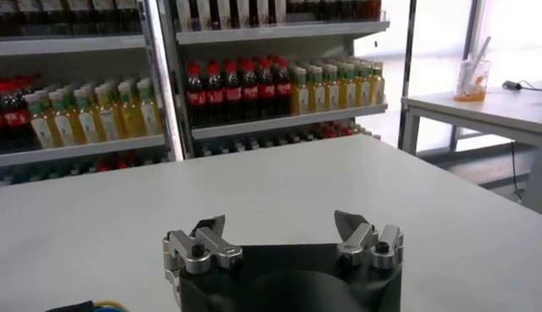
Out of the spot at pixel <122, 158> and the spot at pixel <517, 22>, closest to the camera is the spot at pixel <122, 158>.
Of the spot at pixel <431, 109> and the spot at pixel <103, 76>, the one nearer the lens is the spot at pixel <431, 109>.
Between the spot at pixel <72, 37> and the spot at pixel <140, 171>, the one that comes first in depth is the spot at pixel <140, 171>.
